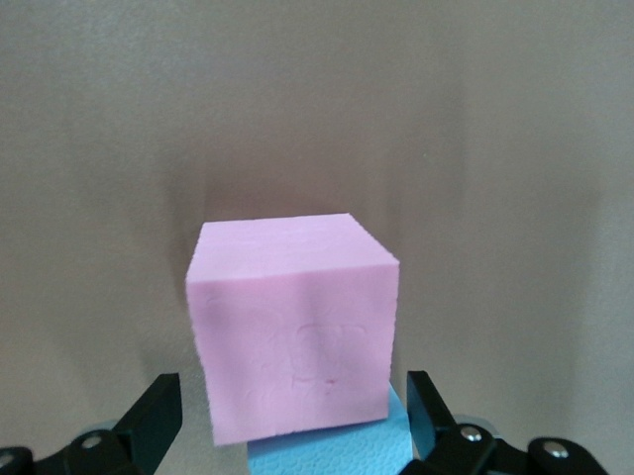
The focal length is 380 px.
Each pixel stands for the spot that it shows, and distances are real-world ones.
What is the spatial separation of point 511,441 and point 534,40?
228 millimetres

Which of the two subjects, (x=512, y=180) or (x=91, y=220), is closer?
(x=91, y=220)

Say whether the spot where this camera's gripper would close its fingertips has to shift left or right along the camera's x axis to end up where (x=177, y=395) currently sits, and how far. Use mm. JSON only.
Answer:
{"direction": "left", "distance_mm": 43}

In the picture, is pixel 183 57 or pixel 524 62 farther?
pixel 524 62

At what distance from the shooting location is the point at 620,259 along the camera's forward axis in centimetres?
20.9

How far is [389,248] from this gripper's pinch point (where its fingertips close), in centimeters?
7.2

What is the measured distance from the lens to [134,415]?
4.60 inches

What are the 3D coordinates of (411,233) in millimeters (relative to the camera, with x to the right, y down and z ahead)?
(43, -3, 179)

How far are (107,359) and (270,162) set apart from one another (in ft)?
0.369

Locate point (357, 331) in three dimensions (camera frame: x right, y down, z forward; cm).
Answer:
(1.1, 2.8, 11.6)

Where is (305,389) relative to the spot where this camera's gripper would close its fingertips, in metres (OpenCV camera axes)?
(0.006, -0.012, -0.044)

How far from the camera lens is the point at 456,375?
21.2cm

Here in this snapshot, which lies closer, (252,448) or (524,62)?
(252,448)

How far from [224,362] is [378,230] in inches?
3.69

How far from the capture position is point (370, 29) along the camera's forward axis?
0.486ft

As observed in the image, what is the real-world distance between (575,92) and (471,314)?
11.6 centimetres

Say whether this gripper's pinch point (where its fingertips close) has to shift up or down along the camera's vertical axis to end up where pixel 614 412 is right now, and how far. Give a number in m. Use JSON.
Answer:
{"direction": "down", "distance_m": 0.054}

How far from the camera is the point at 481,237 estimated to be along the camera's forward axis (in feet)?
0.615

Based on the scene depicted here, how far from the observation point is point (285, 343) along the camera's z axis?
11.3cm

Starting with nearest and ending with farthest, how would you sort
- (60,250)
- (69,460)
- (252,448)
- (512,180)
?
(69,460) < (252,448) < (60,250) < (512,180)

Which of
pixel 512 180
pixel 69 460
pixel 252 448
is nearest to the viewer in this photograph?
pixel 69 460

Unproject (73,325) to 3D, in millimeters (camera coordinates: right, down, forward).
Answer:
(-104, 36, 160)

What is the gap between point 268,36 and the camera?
142 mm

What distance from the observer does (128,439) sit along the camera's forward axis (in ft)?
0.363

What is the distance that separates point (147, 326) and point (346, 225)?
97 millimetres

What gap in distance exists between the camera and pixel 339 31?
5.75 inches

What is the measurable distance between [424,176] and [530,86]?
61mm
